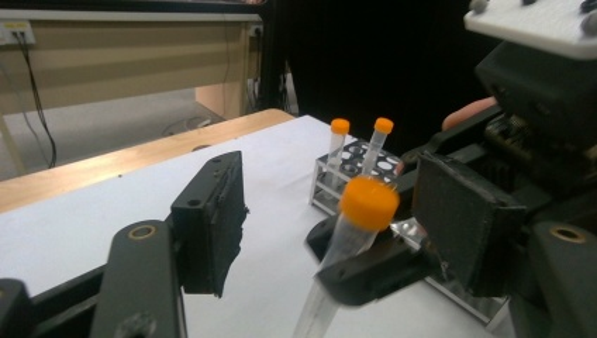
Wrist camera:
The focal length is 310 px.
80 millimetres — is the point at (x=514, y=123) closer than that to the camera?
A. Yes B. No
B. No
how far behind the point at (x=230, y=158), depth-wise, is the point at (x=362, y=304)?
A. 35 millimetres B. 21 millimetres
A. 35 millimetres
how far the point at (x=435, y=307) from the point at (x=362, y=304)
A. 154 millimetres B. 227 millimetres C. 335 millimetres
B. 227 millimetres
Which is farther away in this picture, the point at (x=302, y=252) or the point at (x=133, y=58)?
A. the point at (x=302, y=252) B. the point at (x=133, y=58)
B. the point at (x=133, y=58)
Give the depth of the point at (x=435, y=307) relative to the camera.
A. 147 millimetres B. 308 millimetres
B. 308 millimetres
At what distance from the camera does the point at (x=248, y=107) appear?
A. 9114 millimetres B. 5519 millimetres C. 2023 millimetres D. 3342 millimetres
C. 2023 millimetres
